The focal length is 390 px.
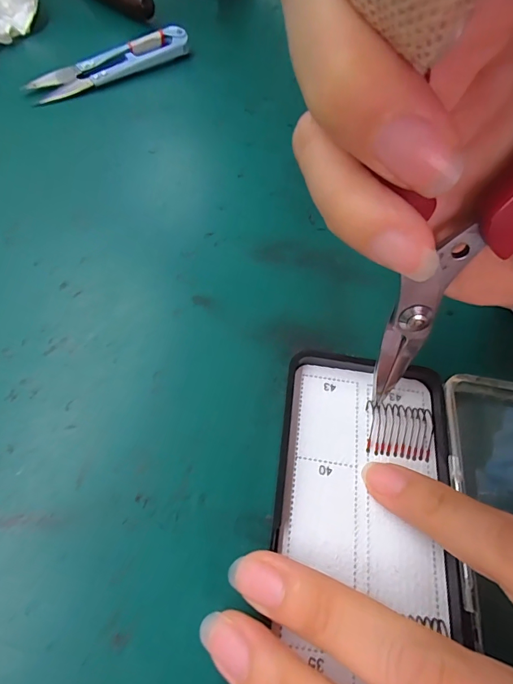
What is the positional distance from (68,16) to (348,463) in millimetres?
335

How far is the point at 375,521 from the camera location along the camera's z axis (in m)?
0.12

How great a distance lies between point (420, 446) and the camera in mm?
132

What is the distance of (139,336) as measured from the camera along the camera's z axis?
15.0 centimetres

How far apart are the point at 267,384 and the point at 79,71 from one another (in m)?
0.22

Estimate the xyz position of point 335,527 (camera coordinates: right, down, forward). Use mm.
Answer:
(24, 57, 120)

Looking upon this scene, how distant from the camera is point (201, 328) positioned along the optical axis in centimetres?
15.5

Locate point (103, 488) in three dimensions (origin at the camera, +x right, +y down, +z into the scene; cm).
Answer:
(-4.8, 4.6, 12.3)

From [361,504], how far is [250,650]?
0.05 metres

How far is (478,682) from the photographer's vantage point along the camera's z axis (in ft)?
0.24

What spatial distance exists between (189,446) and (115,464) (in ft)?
0.08

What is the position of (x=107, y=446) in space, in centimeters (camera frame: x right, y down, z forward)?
(-4.9, 3.5, 12.9)

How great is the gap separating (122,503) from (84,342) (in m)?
0.06

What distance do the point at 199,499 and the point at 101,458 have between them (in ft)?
0.11

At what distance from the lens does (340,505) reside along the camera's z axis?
4.84 inches

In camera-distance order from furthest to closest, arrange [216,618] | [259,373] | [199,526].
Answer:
[259,373] → [199,526] → [216,618]

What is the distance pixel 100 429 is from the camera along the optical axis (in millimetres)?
132

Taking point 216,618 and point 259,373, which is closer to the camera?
point 216,618

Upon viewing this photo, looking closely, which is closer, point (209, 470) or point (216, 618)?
point (216, 618)

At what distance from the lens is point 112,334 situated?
0.492 feet

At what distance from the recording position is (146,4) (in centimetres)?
25.3

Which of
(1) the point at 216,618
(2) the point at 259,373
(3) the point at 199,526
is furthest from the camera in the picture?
(2) the point at 259,373
